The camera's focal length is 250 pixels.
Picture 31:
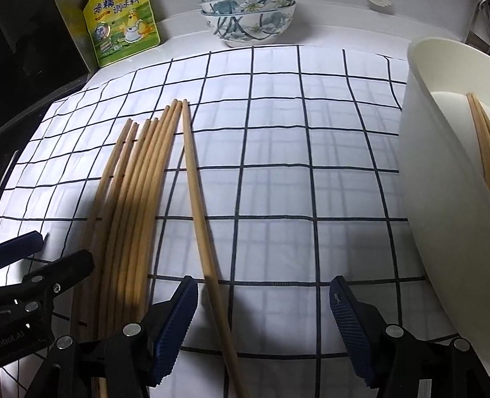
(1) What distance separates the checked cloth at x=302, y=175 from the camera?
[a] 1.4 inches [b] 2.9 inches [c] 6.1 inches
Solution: c
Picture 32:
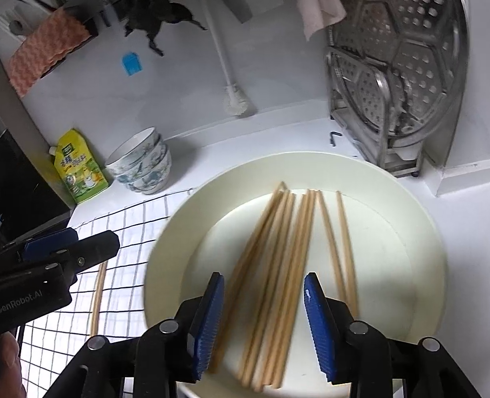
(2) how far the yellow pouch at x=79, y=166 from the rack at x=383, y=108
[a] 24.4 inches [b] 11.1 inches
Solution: a
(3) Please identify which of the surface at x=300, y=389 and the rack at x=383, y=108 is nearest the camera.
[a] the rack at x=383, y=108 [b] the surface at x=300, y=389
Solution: b
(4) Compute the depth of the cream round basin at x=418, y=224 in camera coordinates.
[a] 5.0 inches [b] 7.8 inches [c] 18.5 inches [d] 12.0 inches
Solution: b
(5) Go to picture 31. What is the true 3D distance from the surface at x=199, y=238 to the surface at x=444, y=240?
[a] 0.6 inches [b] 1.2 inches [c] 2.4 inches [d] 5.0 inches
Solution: d
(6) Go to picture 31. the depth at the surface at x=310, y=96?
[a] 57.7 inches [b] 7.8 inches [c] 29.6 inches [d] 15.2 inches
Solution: b
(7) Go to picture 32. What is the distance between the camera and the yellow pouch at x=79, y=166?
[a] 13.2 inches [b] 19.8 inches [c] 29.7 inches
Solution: b
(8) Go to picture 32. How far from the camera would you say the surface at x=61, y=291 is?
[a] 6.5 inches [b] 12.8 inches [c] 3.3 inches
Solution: c
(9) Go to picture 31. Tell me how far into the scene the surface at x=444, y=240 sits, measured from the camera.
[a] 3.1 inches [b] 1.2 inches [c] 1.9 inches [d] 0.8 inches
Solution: a
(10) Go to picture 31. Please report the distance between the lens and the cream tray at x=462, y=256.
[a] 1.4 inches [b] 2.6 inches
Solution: b
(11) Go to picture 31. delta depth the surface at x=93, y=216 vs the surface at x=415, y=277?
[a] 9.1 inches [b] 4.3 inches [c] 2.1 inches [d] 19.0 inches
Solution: c
